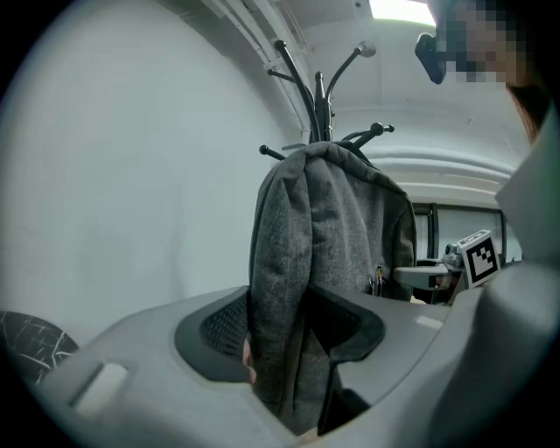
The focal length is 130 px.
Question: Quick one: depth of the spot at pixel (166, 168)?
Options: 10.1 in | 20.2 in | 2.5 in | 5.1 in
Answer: 20.2 in

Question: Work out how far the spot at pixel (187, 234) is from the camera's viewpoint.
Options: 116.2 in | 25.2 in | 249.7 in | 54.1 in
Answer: 25.2 in

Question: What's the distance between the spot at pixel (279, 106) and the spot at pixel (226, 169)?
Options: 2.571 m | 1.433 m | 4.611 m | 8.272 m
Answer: 1.433 m

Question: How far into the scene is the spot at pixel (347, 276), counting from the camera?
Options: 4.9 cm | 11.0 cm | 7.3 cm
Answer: 11.0 cm

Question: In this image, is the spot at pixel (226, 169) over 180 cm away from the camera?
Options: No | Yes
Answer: No

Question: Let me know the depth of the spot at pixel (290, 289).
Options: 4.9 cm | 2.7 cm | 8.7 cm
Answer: 8.7 cm

